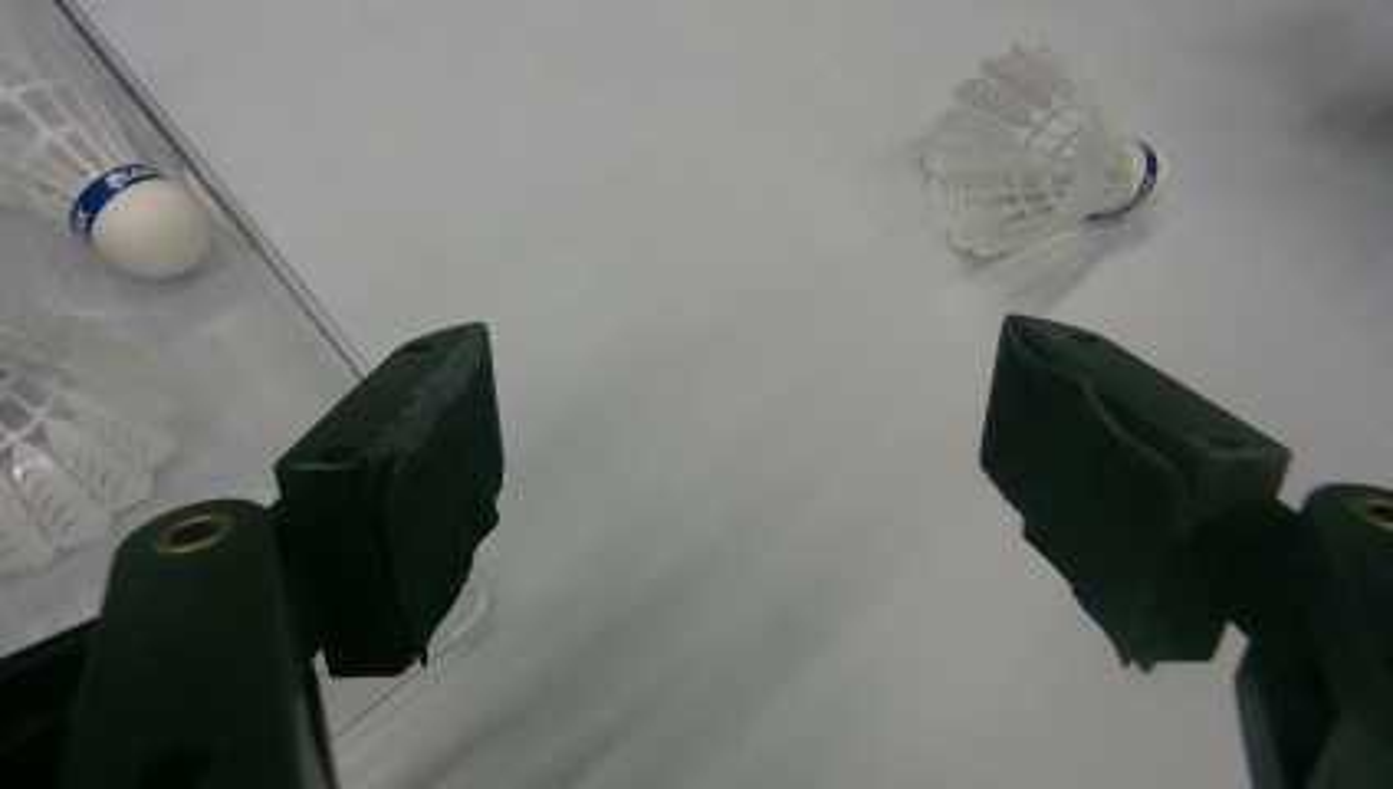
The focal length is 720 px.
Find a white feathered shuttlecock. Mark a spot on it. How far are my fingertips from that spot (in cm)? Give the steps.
Where the fingertips would meet: at (728, 363), depth: about 10.8 cm
White feathered shuttlecock: at (83, 406), depth: about 17.1 cm
Forward = object depth - fingertip depth = 17.1 - 10.8 = 6.3 cm
Right of the fingertips: about -15.3 cm
Down from the fingertips: about 0.7 cm
Total distance = sqrt(forward^2 + right^2 + down^2) = sqrt(6.3^2 + (-15.3)^2 + 0.7^2) = 16.6 cm
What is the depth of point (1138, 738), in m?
0.18
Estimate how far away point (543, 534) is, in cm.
18.4
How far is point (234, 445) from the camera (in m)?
0.18
